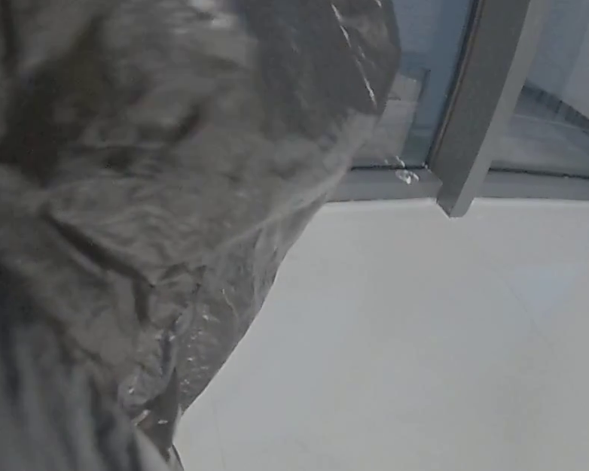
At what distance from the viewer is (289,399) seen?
0.650 meters

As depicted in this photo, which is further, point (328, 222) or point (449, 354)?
point (328, 222)

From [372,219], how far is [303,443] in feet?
2.227

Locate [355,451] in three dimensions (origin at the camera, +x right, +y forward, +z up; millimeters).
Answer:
(118, 601, -343)

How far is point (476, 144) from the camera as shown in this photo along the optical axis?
1.076 m

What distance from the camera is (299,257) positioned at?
93.9 cm

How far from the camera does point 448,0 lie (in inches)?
38.49

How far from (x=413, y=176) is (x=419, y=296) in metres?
0.432

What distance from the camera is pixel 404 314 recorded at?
34.14 inches

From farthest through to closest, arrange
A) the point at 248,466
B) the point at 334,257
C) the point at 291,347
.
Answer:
the point at 334,257 → the point at 291,347 → the point at 248,466

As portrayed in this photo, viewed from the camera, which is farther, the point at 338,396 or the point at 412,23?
the point at 412,23

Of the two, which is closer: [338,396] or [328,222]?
[338,396]

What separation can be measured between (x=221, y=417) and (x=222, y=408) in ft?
0.060

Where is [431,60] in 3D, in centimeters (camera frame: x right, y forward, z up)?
(38.4, 107.0, 46.7)

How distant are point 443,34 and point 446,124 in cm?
24.8

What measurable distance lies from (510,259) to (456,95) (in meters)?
0.463

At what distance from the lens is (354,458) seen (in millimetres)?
590

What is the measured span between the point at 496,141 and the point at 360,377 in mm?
750

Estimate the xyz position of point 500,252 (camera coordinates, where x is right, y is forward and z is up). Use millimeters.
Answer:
(592, 1133, -30)

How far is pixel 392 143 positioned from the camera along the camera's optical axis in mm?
1198

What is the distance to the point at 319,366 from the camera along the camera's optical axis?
2.356ft

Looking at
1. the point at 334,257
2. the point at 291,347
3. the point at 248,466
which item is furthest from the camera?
the point at 334,257

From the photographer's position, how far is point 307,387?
67.5 centimetres
